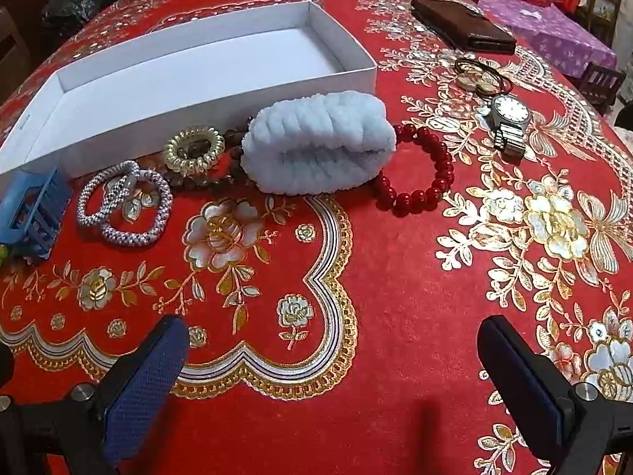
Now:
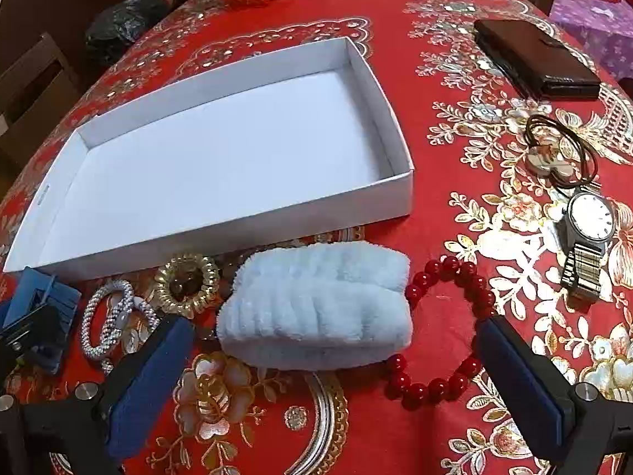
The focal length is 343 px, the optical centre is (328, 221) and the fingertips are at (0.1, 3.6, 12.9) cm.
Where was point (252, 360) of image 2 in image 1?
[266, 182]
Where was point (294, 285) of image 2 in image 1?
[310, 107]
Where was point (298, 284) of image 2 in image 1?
[312, 107]
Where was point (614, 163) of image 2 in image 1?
[527, 89]
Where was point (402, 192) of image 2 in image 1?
[369, 80]
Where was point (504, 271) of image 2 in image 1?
[449, 138]
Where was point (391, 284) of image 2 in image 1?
[377, 108]
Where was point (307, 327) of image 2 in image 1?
[325, 125]
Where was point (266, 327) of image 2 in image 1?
[294, 126]
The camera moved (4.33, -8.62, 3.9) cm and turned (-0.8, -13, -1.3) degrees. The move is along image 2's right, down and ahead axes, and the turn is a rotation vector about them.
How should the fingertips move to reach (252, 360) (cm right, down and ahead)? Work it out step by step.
Match in image 1: (266, 182)
Lens distortion: small
Corrected for the turn = (266, 182) rotated by (0.8, 13, 1.3) degrees = (345, 177)
Shift in y = 177 - 360 = -183 px
Pixels from centre = 177 - 221 = -44 px
Depth = (focal length * move down - pixels from centre * move ahead) / shift = (343 * (-8.62) - (-44) * 3.9) / (-183) = (-2956.66 - (-171.6)) / (-183) = -2785.06 / (-183) = 15.2 cm
Right of the camera: about -3.7 cm
Down from the camera: about 6.7 cm
From the fingertips = (right, down, depth) - fingertips = (-3.7, 6.7, 15.2) - (0.1, 3.6, 12.9) = (-3.8, 3.1, 2.3) cm
Between the fingers? no
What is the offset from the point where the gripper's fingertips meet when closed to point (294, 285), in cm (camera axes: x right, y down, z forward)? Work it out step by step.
Match in image 1: (310, 107)
Lens distortion: small
Corrected for the turn = (310, 107) rotated by (0.8, 13, 1.3) degrees = (391, 100)
Shift in y = 100 - 285 = -185 px
Pixels from centre = 100 - 221 = -121 px
Depth = (focal length * move down - pixels from centre * move ahead) / shift = (343 * (-8.62) - (-121) * 3.9) / (-185) = (-2956.66 - (-471.9)) / (-185) = -2484.76 / (-185) = 13.4 cm
Right of the camera = (x - centre x) * depth / focal length = (294 - 328) * 13.4 / 343 = -1.3 cm
Down from the camera = (y - centre y) * depth / focal length = (285 - 221) * 13.4 / 343 = 2.5 cm
From the fingertips = (right, down, depth) - fingertips = (-1.3, 2.5, 13.4) - (0.1, 3.6, 12.9) = (-1.4, -1.1, 0.5) cm
Between the fingers? maybe
